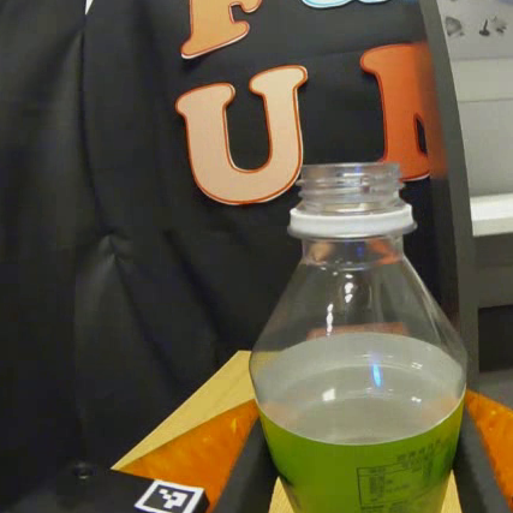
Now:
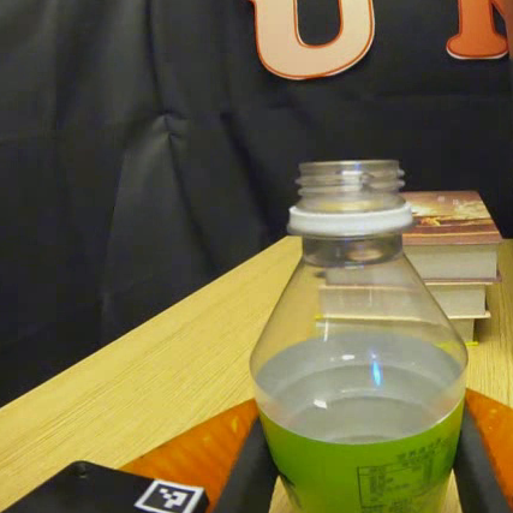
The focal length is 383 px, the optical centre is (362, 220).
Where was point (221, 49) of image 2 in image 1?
[157, 165]
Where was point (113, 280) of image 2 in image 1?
[84, 398]
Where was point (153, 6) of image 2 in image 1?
[87, 117]
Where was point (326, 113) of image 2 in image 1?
[262, 238]
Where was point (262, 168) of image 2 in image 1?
[210, 291]
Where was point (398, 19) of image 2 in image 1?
[325, 141]
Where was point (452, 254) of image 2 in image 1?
hidden
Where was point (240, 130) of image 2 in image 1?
[183, 250]
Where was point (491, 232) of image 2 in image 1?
hidden
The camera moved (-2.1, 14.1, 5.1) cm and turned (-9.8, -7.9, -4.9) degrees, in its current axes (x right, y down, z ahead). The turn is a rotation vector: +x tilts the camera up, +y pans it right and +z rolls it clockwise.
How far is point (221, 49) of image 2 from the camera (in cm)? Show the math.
Match in image 1: (157, 165)
Lens distortion: too large to triangulate
Estimated depth ~ 80.4 cm
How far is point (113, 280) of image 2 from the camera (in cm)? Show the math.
Match in image 1: (84, 398)
Lens distortion: too large to triangulate
Estimated depth ~ 71.6 cm
